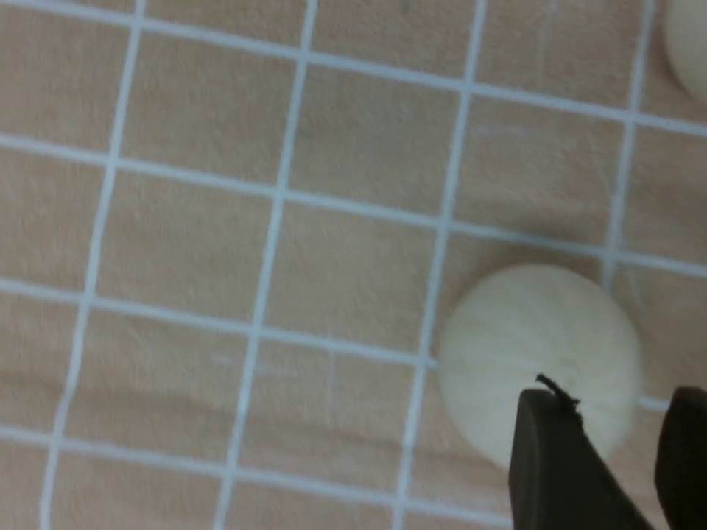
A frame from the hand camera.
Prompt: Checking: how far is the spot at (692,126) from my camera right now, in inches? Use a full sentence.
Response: The distance between the lens and the spot at (692,126) is 7.7in.

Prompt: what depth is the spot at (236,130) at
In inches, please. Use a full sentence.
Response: In this image, the depth of the spot at (236,130) is roughly 7.6in.

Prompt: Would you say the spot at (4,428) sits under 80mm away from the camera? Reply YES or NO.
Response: NO

